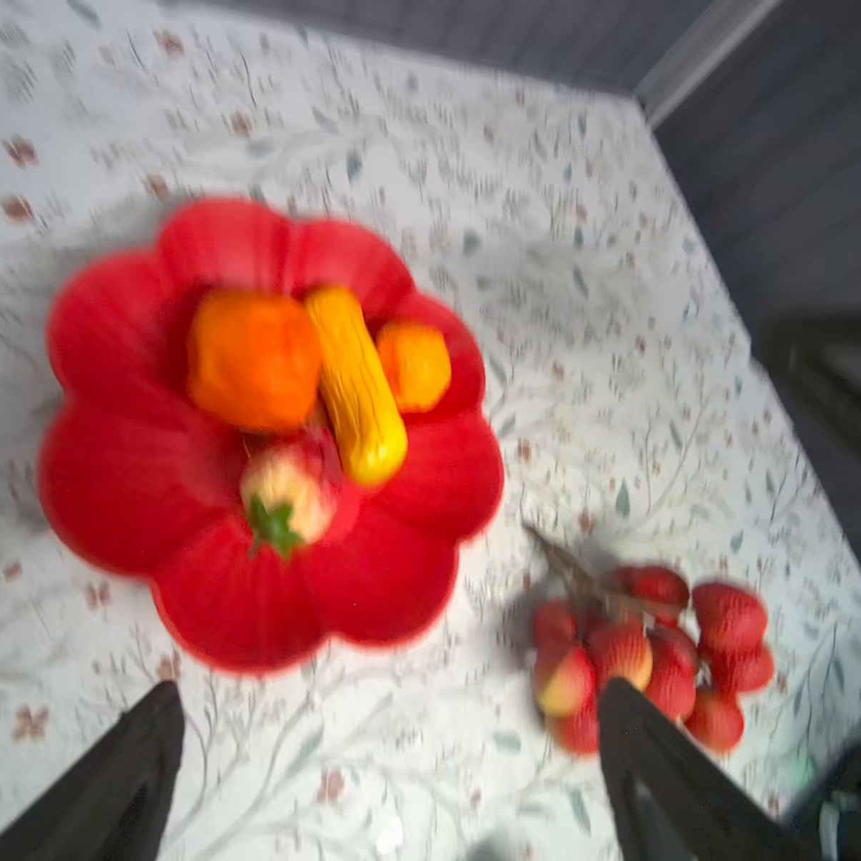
Question: Is the fruit bowl at 117,478 beyond where the jaws end up after a 6 centimeters advance along their pointing direction? Yes or no?
Answer: yes

Question: Is the fruit bowl at 117,478 positioned to the left or right of the gripper in this frame?
Answer: left

